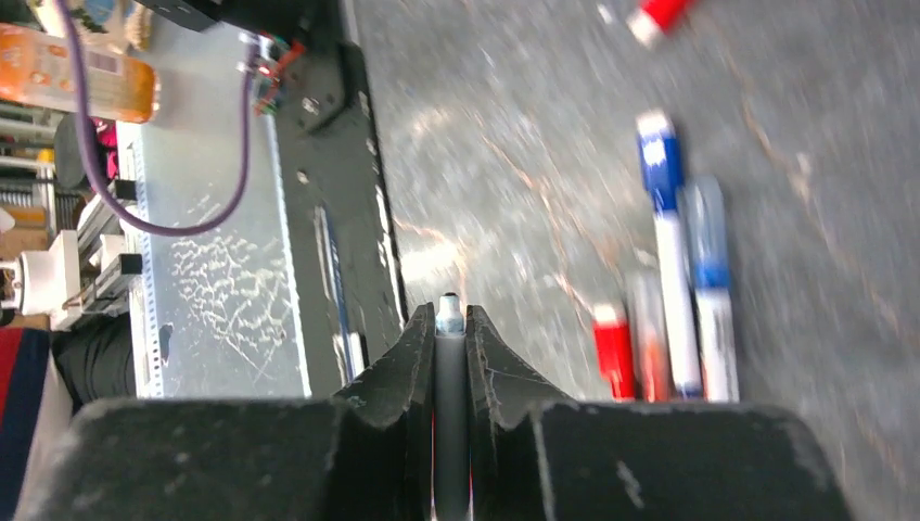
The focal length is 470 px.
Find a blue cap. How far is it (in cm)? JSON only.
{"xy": [660, 145], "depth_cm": 18.3}
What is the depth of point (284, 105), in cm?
38.2
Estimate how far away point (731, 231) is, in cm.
17.6
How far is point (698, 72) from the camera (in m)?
0.184
